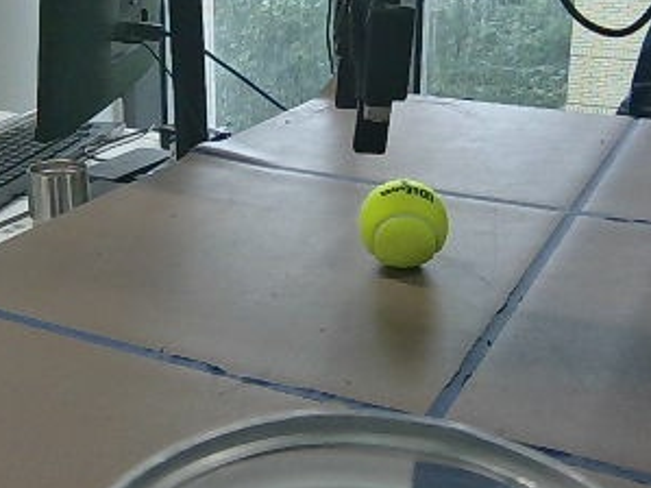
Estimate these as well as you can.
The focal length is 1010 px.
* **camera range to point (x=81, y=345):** 26 in
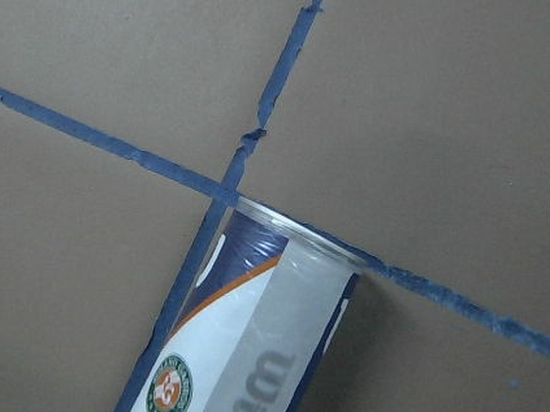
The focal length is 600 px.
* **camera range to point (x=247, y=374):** 10 in
